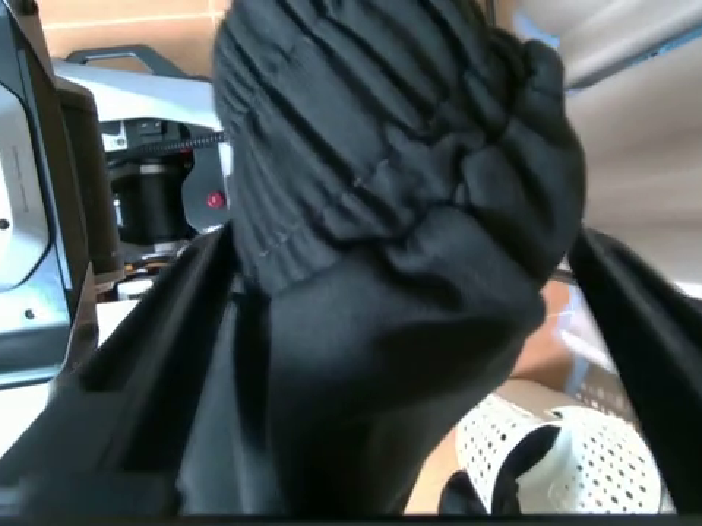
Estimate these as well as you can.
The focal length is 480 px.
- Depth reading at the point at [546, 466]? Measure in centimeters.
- 119.8 centimeters
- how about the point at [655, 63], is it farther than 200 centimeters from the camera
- no
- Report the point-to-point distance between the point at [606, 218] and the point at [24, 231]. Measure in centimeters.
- 108.5 centimeters
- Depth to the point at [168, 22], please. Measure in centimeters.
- 106.2 centimeters
